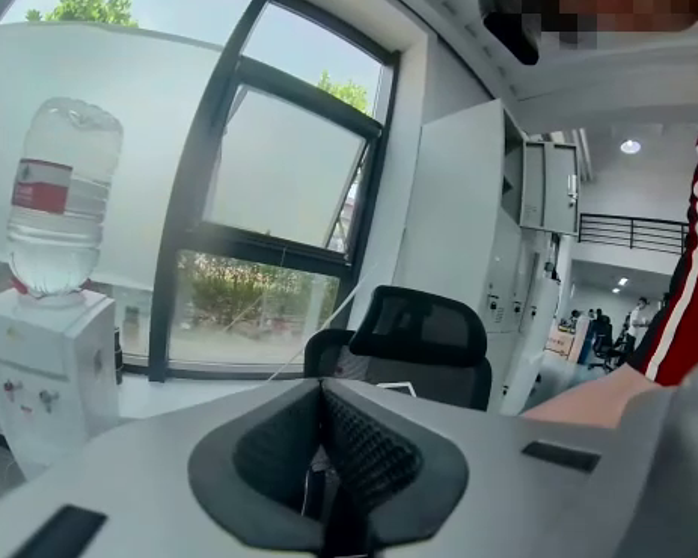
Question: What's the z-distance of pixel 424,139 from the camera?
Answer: around 104.2 cm

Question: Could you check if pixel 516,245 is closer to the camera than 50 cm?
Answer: no

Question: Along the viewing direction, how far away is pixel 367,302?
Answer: around 124.4 cm

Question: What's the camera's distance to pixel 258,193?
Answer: around 112.5 cm

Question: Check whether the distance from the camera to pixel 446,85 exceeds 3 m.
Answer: no

